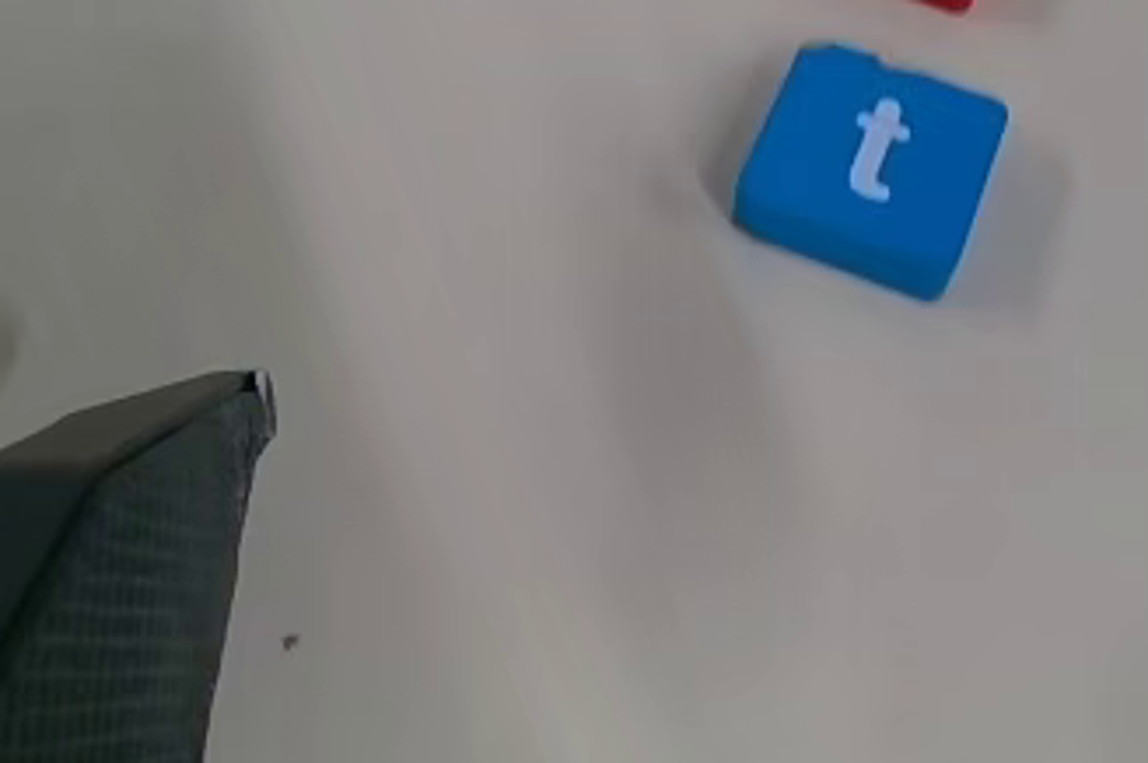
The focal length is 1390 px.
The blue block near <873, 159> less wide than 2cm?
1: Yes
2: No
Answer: 2
